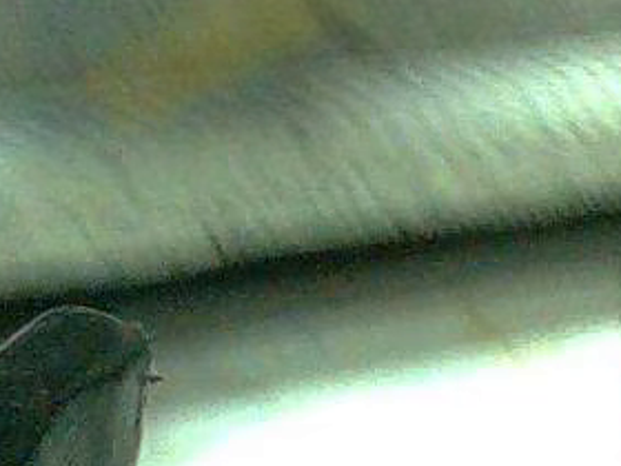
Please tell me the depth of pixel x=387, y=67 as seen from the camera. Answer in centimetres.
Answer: 18.7 cm
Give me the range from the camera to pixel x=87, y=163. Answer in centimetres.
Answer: 19.5 cm
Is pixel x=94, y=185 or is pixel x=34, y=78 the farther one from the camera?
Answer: pixel x=94, y=185
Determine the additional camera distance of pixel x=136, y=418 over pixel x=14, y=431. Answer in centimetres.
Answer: 3.0 cm
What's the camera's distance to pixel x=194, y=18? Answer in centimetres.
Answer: 16.3 cm
